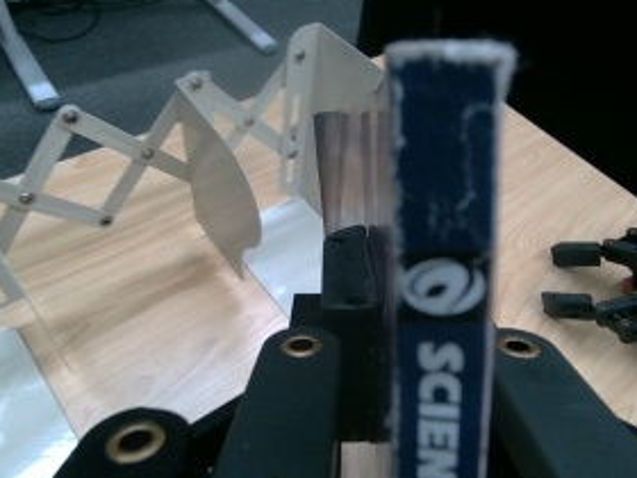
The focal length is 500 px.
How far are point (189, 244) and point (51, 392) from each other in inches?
5.86

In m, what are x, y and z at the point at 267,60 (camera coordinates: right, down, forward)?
(-0.181, -0.638, 1.767)

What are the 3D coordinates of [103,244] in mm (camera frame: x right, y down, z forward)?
(-176, 5, 409)

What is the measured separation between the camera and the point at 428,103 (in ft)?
0.139

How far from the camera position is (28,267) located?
0.387 meters

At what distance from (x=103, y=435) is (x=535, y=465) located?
52 millimetres

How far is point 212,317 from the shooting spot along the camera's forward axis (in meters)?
0.380

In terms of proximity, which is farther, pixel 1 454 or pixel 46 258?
pixel 46 258

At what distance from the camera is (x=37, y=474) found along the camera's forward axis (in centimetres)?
29.9

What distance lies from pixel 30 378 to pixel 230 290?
148 mm

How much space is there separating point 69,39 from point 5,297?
5.445 ft

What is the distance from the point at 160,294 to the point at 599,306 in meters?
0.344

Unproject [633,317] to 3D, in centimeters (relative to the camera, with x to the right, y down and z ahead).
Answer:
(23.9, 5.9, 36.5)

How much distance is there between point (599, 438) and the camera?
5.6 cm

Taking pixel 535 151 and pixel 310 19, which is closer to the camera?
pixel 535 151

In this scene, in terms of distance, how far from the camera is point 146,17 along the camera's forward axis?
185.1cm

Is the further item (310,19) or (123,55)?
(310,19)

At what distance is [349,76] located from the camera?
0.337 m

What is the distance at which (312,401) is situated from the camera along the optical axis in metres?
0.064

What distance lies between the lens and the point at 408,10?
1443 millimetres

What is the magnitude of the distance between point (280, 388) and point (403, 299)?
2.7 centimetres

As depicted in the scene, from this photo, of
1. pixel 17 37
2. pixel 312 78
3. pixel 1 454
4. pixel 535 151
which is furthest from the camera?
pixel 17 37

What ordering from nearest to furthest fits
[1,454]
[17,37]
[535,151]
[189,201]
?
[1,454] < [189,201] < [535,151] < [17,37]
